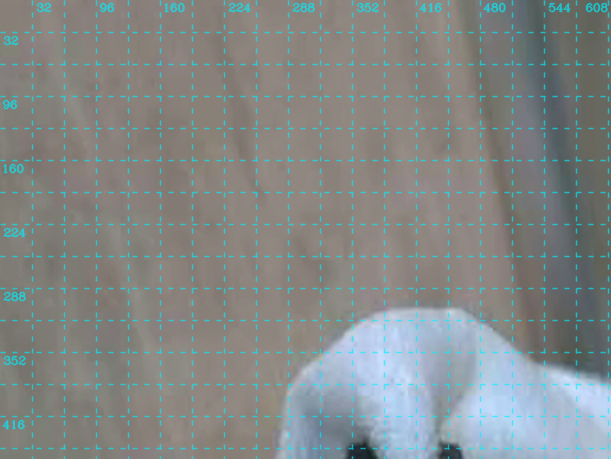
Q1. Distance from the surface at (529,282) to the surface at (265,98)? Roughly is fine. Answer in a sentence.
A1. The direct distance between the surface at (265,98) and the surface at (529,282) works out to 244 millimetres.

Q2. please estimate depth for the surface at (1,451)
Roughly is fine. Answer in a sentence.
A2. From the viewpoint of this photo, the surface at (1,451) is 144 millimetres away.

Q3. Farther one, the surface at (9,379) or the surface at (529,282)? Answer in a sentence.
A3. Comparing the surface at (9,379) with the surface at (529,282), the object at greater depth is the surface at (529,282).

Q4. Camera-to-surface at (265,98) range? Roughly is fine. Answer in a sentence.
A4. The camera is separated from the surface at (265,98) by 223 millimetres.

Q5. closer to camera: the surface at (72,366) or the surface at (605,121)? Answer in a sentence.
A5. Between the surface at (72,366) and the surface at (605,121), the lens is nearest to the surface at (72,366).

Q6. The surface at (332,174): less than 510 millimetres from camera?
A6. yes

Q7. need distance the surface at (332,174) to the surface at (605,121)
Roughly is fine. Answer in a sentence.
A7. The 3D distance between the surface at (332,174) and the surface at (605,121) comes to 231 millimetres.

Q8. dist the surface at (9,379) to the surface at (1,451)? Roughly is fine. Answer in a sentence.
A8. The real-world distance between the surface at (9,379) and the surface at (1,451) is approximately 11 millimetres.

